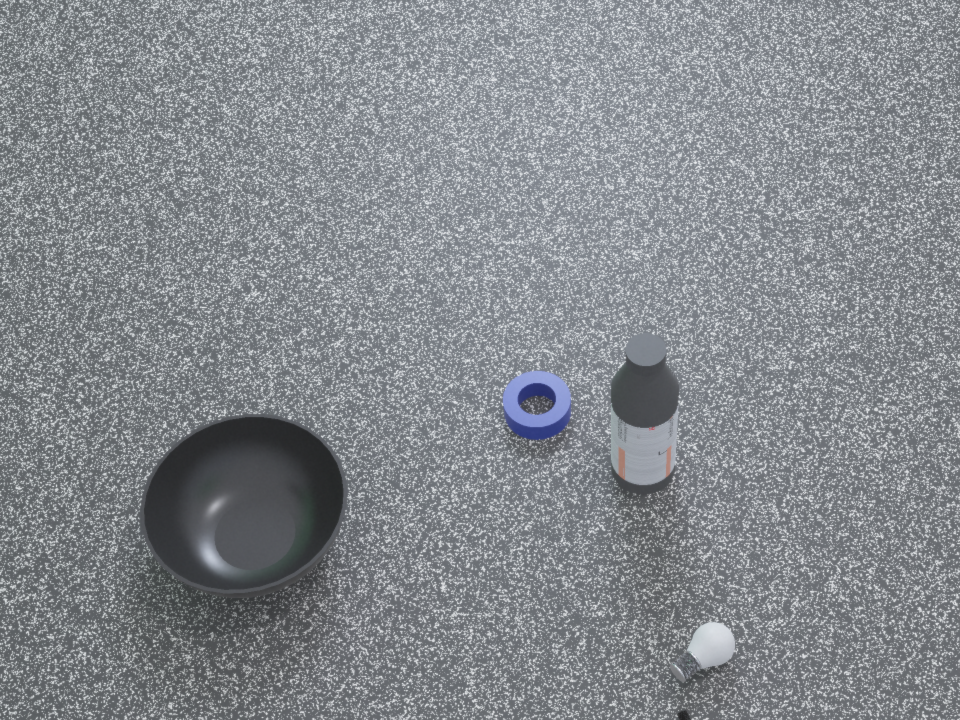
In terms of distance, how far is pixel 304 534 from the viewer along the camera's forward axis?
141.0cm

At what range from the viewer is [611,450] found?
140.7cm

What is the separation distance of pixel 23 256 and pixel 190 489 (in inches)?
12.79

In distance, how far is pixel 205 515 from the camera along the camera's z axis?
142.5 cm

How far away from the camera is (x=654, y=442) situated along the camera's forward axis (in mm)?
1356

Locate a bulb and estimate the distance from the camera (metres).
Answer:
[705,650], 1.306 metres

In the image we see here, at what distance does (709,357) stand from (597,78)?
34.2cm

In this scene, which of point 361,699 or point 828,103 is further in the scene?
point 828,103

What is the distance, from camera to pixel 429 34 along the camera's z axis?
5.699 feet

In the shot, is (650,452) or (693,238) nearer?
(650,452)

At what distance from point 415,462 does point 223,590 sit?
8.11 inches

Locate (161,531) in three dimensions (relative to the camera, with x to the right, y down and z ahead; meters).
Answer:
(-0.251, 0.135, 1.388)

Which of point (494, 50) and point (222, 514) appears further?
point (494, 50)

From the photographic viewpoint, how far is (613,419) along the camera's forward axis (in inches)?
53.51

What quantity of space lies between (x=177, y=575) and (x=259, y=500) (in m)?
0.119

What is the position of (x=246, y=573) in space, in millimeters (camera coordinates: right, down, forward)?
(-184, 169, 1394)

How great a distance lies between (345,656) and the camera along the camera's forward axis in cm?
135.2

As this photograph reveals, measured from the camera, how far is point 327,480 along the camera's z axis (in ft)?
4.619
